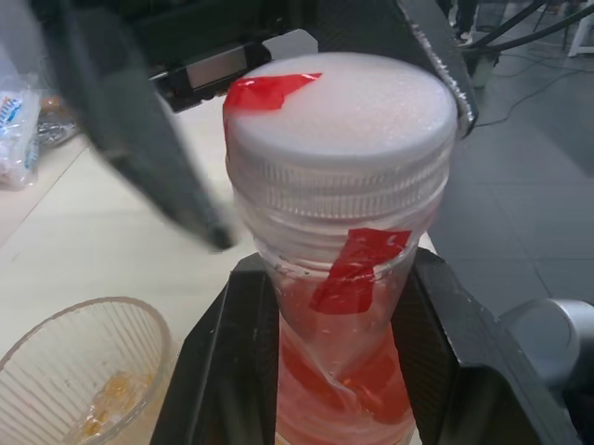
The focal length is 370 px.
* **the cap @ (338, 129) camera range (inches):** 2
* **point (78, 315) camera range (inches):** 6
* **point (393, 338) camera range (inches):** 3
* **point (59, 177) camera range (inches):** 16
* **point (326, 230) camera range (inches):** 2
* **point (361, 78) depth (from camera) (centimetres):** 6
